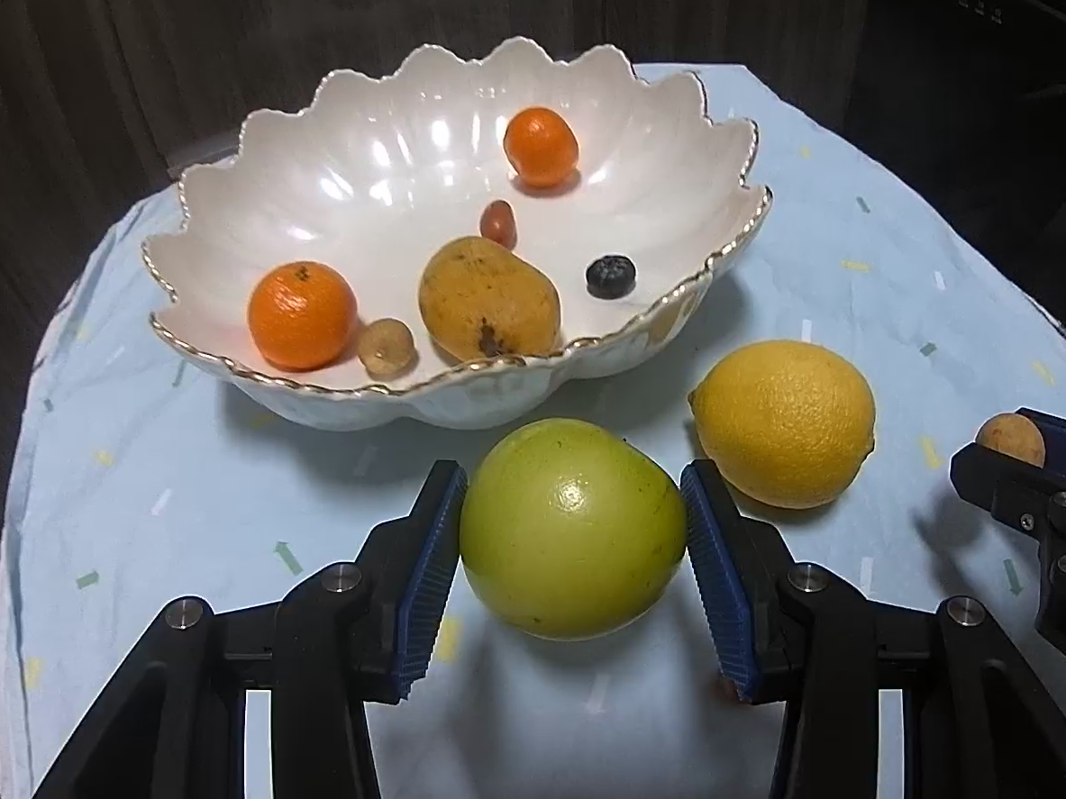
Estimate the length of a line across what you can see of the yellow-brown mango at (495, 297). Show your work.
Physical size ≈ 5.4 cm
Edge pixels: (418, 304), (557, 292)
Size in pixels = √((557 − 418)² + (304 − 292)²) = 140 px
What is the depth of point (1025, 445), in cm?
12.5
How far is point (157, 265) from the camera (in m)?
0.186
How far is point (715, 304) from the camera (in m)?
0.249
